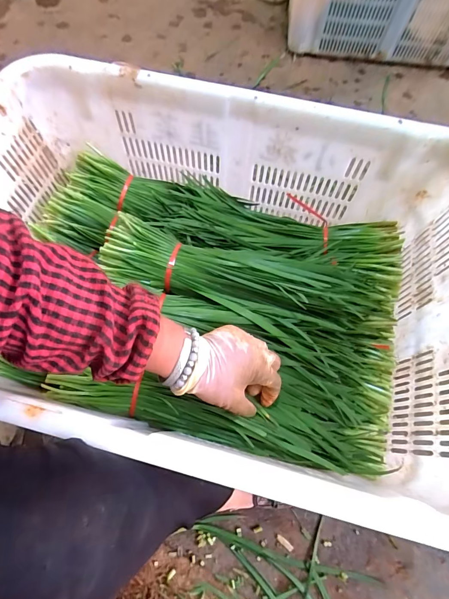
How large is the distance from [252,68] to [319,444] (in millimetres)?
1310

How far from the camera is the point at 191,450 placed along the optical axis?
0.27 m

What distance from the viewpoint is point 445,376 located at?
0.38 metres

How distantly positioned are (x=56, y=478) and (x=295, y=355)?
28.6 centimetres

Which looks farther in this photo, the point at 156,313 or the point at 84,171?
the point at 84,171

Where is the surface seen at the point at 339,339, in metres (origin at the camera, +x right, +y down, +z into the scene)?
(0.163, 0.057, 0.456)

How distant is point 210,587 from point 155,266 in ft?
1.68

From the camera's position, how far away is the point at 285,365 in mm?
418

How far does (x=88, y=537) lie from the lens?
0.19 m

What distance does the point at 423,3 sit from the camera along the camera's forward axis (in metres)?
0.94

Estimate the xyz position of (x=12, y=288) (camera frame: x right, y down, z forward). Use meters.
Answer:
(-0.162, -0.009, 0.245)

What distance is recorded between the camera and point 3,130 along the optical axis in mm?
459

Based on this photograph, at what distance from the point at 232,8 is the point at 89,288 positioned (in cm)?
160.6

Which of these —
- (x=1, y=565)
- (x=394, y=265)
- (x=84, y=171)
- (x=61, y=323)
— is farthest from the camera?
(x=84, y=171)

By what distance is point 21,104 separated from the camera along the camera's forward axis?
480mm

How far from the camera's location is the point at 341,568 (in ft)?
1.73

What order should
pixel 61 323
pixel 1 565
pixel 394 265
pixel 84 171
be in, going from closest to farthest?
pixel 1 565
pixel 61 323
pixel 394 265
pixel 84 171

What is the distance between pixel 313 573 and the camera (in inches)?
20.55

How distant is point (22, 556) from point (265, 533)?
0.49 meters

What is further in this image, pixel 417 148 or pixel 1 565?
pixel 417 148

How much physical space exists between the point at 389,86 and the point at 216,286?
3.571 ft

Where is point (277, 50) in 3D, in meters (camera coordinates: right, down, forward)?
(0.204, -0.956, 1.237)

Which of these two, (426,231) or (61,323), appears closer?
(61,323)
